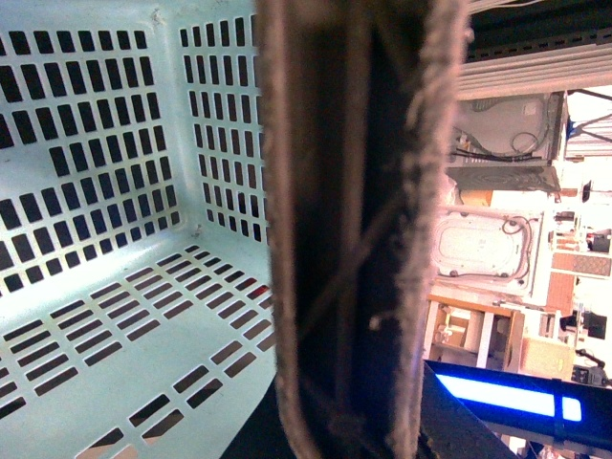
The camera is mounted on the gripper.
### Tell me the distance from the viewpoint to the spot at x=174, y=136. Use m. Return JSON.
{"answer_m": 0.322}

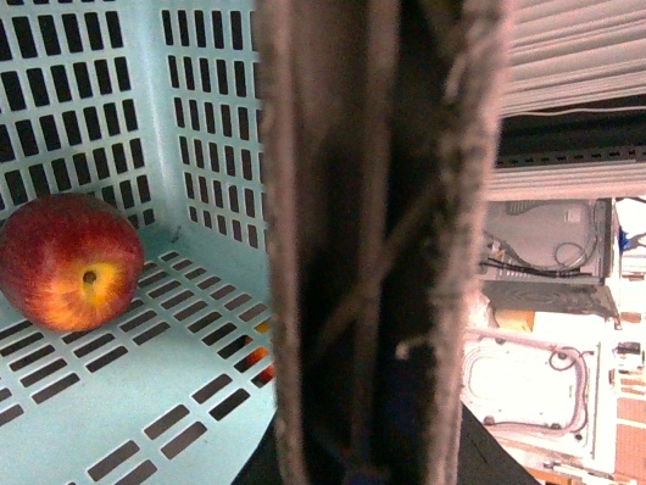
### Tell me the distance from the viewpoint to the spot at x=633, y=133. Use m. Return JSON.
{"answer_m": 0.705}

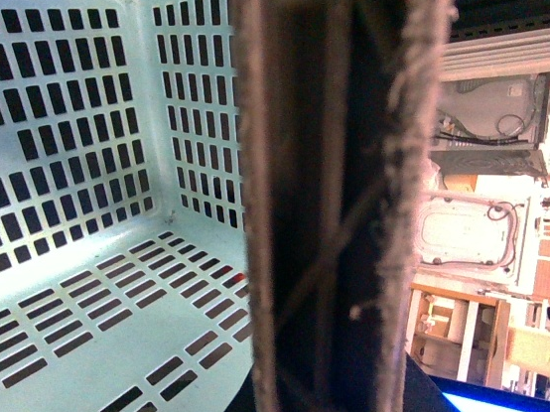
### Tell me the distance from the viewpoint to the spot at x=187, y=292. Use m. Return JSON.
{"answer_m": 0.294}

